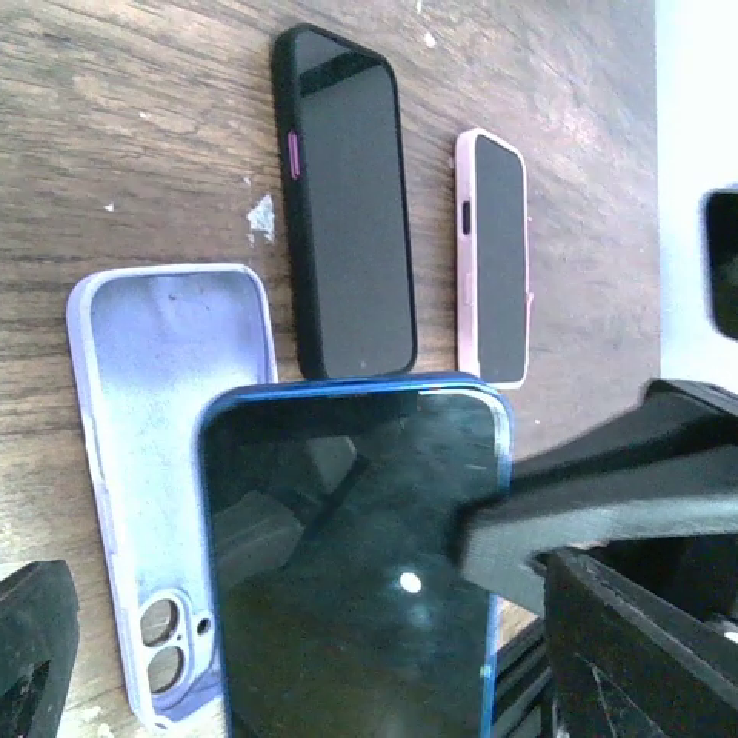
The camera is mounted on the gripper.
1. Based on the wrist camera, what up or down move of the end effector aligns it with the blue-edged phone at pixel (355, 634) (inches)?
About 1.9 in down.
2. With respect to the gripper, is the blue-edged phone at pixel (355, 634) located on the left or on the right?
Right, no doubt.
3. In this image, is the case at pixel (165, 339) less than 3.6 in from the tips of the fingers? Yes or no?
no
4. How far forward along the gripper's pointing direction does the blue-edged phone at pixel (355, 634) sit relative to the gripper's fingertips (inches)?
1.4 in in the pointing direction.
